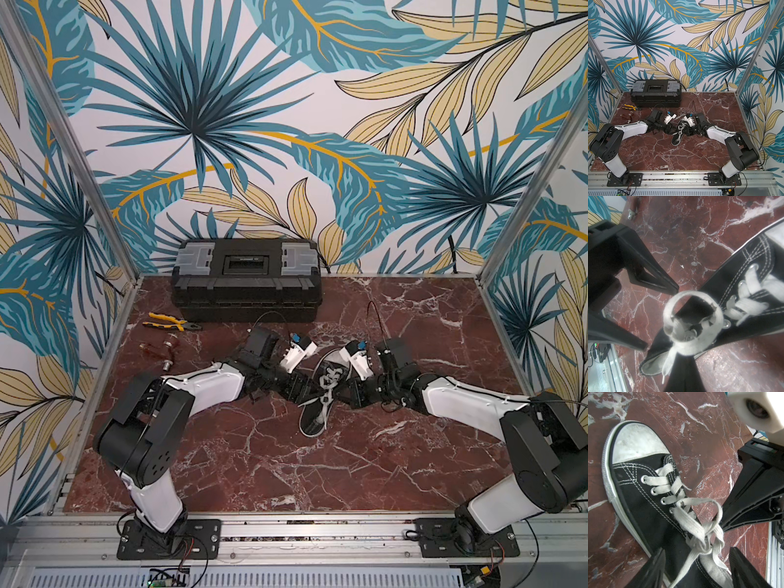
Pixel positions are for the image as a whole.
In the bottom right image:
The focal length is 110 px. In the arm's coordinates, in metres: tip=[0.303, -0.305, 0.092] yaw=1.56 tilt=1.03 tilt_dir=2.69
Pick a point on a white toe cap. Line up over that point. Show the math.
White toe cap: pixel (635, 442)
Spot straight below the gripper: (672, 548)
Gap right in the image ≈ -0.065 m
Gap up in the image ≈ 0.107 m
Image right, in the arm's axes = (cos(yaw), sin(yaw)) = (cos(1.56), sin(1.56)) = (0.011, 1.000)
Image up, in the arm's axes = (-sin(yaw), cos(yaw)) = (-1.000, 0.011)
Move = gap right · image right + gap up · image up = -0.065 · (0.011, 1.000) + 0.107 · (-1.000, 0.011) = (-0.108, -0.064) m
Target = tip + move = (0.303, -0.305) + (-0.108, -0.064) = (0.195, -0.369) m
Length of the move = √((-0.108)² + (-0.064)²) = 0.126 m
Already lined up (within 0.02 m)? 0.126 ≥ 0.02, so no
